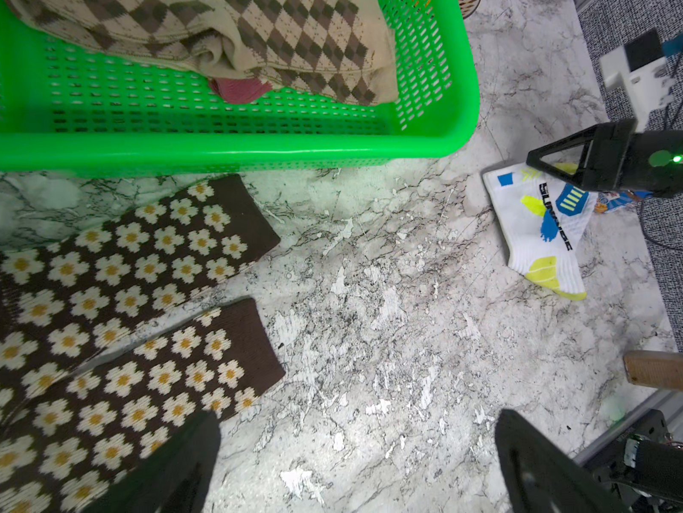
In the wrist-mounted camera's picture, how far above or below the tool's aim does the tan fabric at (319, 47) appear, in cm? Round it. Leave out the unit. Positive means down. -> -14
how much do we shift the wrist sideways to center the fingers on the white sock at (529, 195)
(Unit: cm) Round it. Leave out the unit. Positive means right. -> +24
What is the distance that the fingertips are from the cream brown-banded sock at (31, 311), in cm? Round it. Leave out the unit. -> 22
